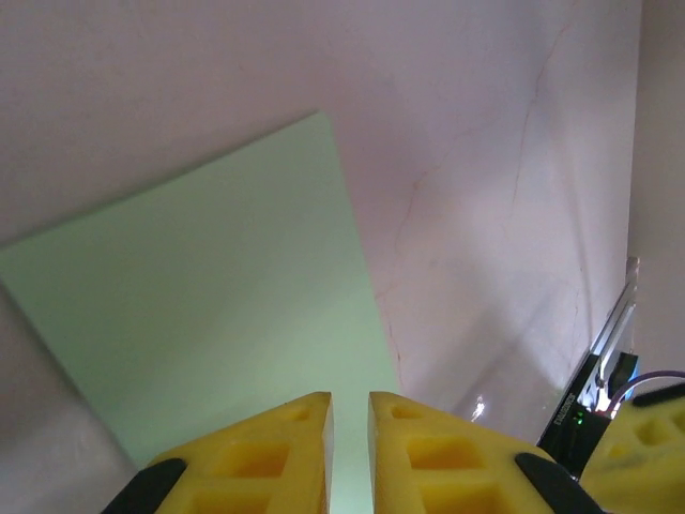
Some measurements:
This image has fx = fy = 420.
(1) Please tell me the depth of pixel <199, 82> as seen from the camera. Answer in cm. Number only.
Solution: 10.7
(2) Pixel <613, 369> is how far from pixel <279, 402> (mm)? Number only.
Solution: 546
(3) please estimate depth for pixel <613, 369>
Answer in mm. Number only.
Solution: 533
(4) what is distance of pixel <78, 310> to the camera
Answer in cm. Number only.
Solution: 9.4
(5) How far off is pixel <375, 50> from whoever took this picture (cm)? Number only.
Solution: 15.1
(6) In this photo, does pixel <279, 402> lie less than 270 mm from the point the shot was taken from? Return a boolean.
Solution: True
